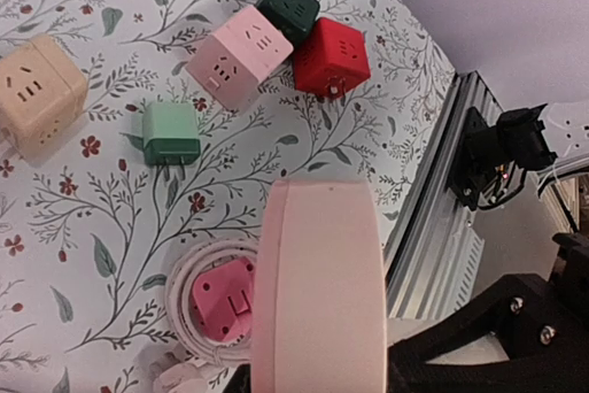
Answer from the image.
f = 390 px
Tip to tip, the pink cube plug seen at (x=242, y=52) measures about 82 millimeters.
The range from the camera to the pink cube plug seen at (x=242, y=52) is 299 millimeters.
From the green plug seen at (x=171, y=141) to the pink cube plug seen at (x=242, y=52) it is 91 millimeters.
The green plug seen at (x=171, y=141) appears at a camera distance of 278 millimeters.
